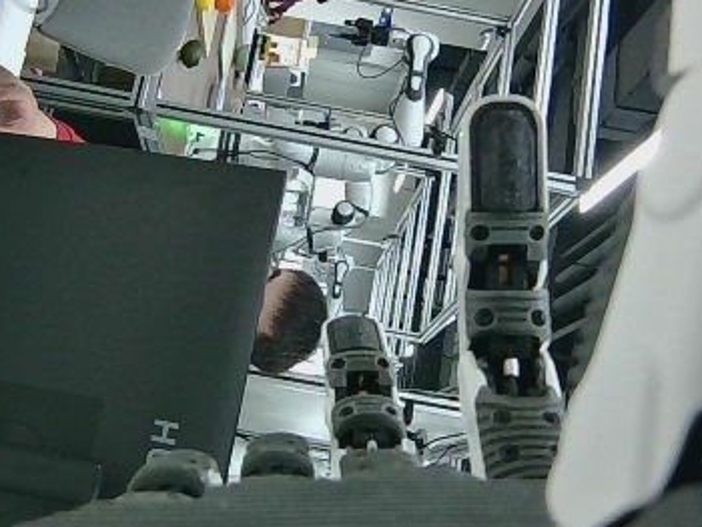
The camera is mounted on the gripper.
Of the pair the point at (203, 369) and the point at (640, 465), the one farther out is the point at (203, 369).
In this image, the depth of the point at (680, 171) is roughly 94 mm.
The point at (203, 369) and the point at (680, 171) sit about 628 mm from each other.
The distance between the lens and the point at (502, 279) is 202 mm.
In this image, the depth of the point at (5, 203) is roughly 737 mm.
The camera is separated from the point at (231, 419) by 693 mm.
